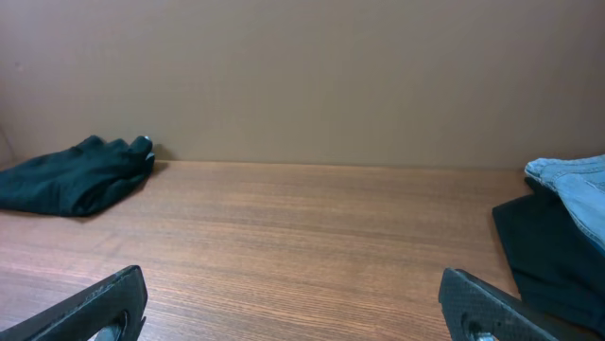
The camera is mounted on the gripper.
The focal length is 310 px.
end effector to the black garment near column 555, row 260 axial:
189 mm
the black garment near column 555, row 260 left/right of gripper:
right
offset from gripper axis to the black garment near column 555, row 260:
276 mm to the right; 156 mm down
